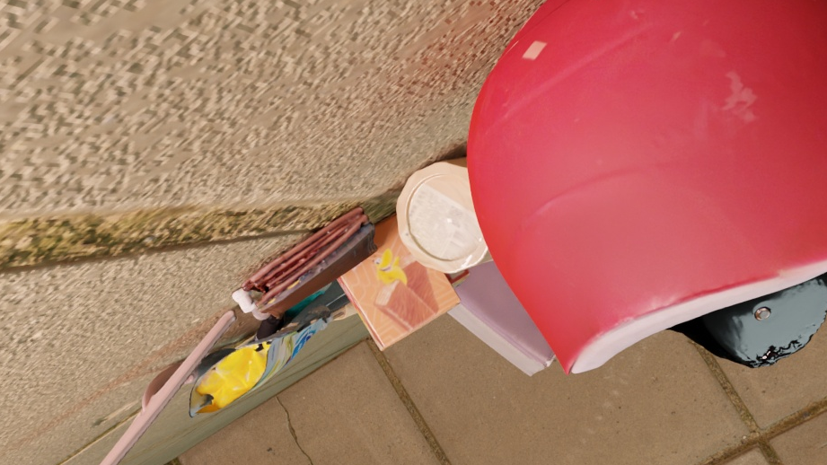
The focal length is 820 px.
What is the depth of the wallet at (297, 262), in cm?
61.9
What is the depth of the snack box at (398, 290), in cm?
73.2
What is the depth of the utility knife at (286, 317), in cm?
85.6
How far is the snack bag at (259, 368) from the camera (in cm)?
77.2
